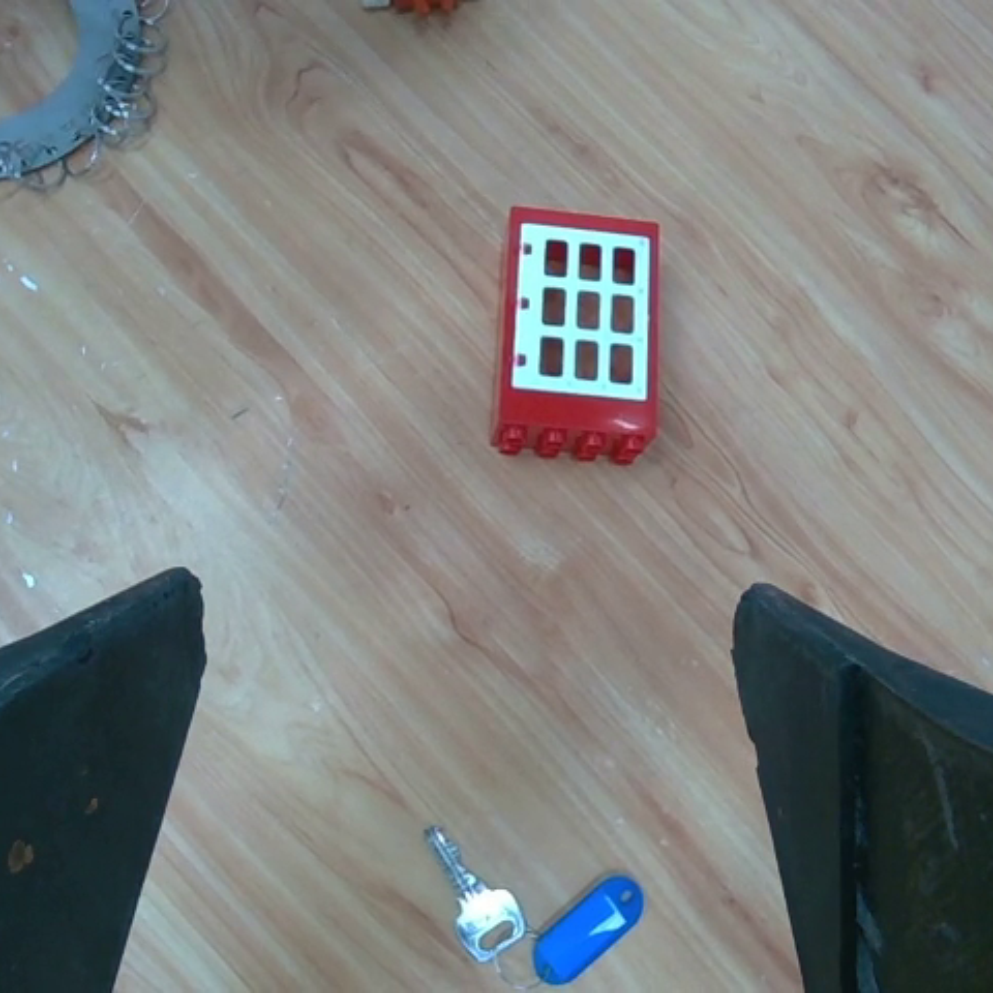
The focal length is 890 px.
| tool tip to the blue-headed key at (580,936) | 23cm |
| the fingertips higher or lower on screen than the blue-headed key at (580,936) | higher |
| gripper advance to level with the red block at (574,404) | 17cm |
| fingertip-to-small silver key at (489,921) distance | 23cm |
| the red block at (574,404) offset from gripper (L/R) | 3cm right |
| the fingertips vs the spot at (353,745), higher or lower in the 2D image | higher |
